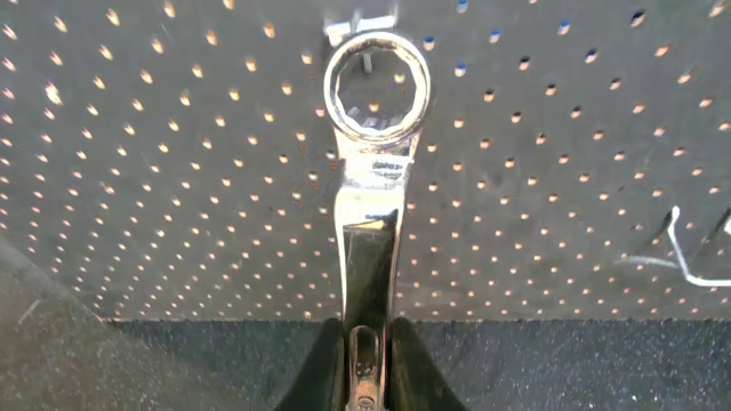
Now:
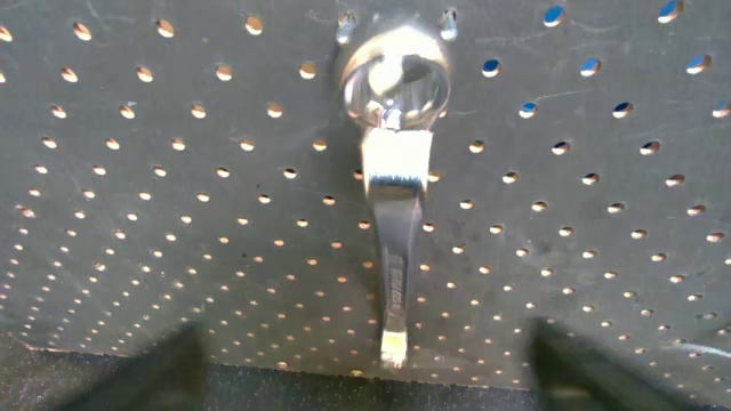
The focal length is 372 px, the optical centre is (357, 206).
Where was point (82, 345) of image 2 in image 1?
[142, 312]
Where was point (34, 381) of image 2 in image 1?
[107, 343]
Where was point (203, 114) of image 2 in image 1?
[238, 96]
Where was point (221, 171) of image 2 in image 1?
[251, 140]
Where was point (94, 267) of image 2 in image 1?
[155, 234]
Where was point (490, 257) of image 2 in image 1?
[458, 191]
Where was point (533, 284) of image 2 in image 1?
[497, 213]
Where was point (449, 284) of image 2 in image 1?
[431, 220]
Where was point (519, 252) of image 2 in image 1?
[479, 185]
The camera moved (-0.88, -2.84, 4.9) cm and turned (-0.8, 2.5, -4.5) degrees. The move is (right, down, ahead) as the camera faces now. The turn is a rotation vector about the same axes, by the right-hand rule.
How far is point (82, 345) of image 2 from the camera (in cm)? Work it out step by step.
Match in image 1: (142, 312)
Lens distortion: small
With the camera's turn undone = (142, 312) rotated by (0.8, -2.5, 4.5) degrees = (113, 291)
Parallax in y = 291 - 345 = -54 px
Pixels from centre = 291 - 206 = 85 px
Depth = (focal length * move down - pixels from centre * move ahead) / parallax = (372 * (-2.84) - 85 * 4.9) / (-54) = (-1056.48 - 416.5) / (-54) = -1472.98 / (-54) = 27.3 cm
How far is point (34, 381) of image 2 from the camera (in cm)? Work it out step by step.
Match in image 1: (107, 343)
Lens distortion: small
With the camera's turn undone = (107, 343) rotated by (0.8, -2.5, 4.5) degrees = (74, 320)
Parallax in y = 320 - 381 = -61 px
Pixels from centre = 320 - 206 = 114 px
Depth = (focal length * move down - pixels from centre * move ahead) / parallax = (372 * (-2.84) - 114 * 4.9) / (-61) = (-1056.48 - 558.6) / (-61) = -1615.08 / (-61) = 26.5 cm
